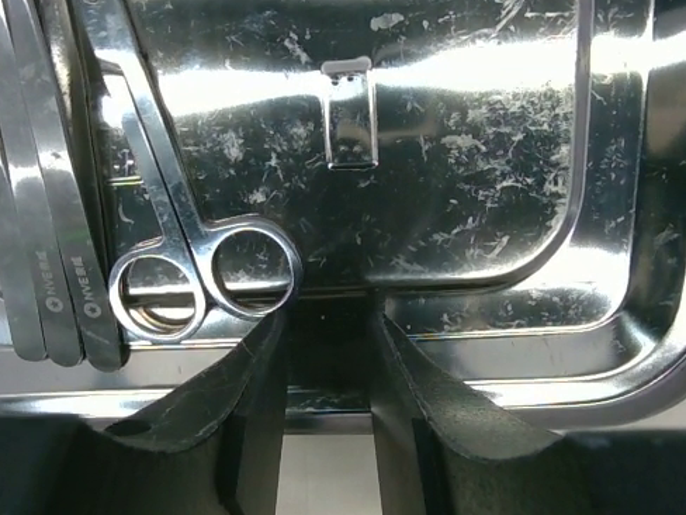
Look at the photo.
closer one? the spot at column 475, row 422 / the spot at column 406, row 193
spot at column 475, row 422
So how far is the spot at column 191, row 339 from the spot at column 664, row 175 (mm)? No need to be exact.
130
The spot at column 406, row 193 and the spot at column 574, row 227: distance (mm)? No need to be exact.
44
The spot at column 681, row 163 vs the spot at column 191, row 339: is the first one farther from the camera? Write 1 for yes and 0 for no.
0
Depth reading at the spot at column 650, row 170 (mm)? No need to be exact.
136
is the spot at column 664, row 175 further away than 90 millimetres from cam
Write 1 for yes and 0 for no.
1
Guess how far the spot at column 574, row 227 is from the lens. (in mm) No need to be exact.
141
